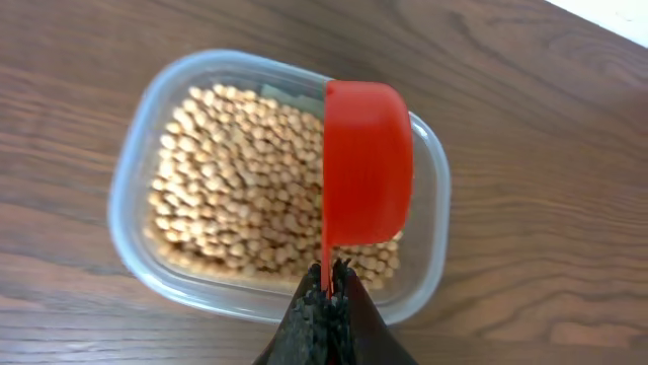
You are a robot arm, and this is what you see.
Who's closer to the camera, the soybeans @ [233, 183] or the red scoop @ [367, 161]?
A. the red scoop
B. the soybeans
A. the red scoop
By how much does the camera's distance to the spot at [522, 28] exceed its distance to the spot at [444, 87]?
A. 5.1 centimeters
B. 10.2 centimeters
A. 5.1 centimeters
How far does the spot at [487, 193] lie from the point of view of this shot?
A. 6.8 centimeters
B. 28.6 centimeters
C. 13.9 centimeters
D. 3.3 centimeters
B. 28.6 centimeters
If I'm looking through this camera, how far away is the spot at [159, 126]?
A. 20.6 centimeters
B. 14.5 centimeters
B. 14.5 centimeters
